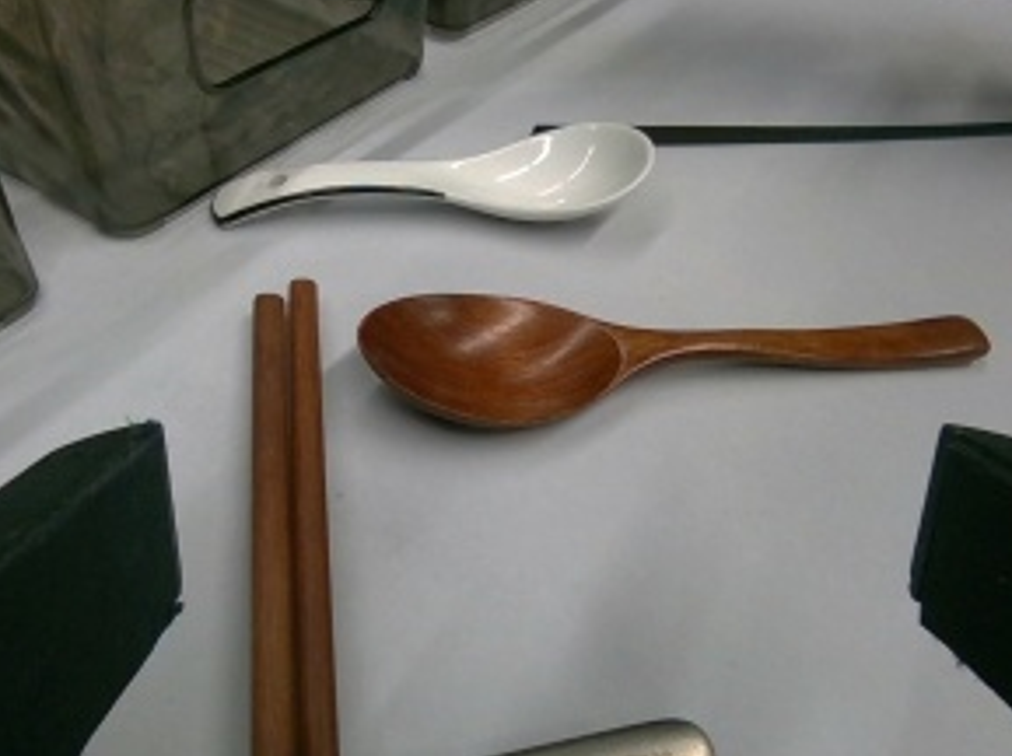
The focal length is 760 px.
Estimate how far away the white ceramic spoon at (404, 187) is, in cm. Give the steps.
Actual size ≈ 13.4 cm
Edge pixels: (211, 207), (653, 163)
Size in the image = sqrt((653 - 211)^2 + (207 - 163)^2) = 444 px
Distance from the camera = focal length * actual size / size in the image = 760 * 13.4 / 444 = 22.9 cm
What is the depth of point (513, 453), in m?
0.18
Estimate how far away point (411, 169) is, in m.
0.23
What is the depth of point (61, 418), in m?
0.17
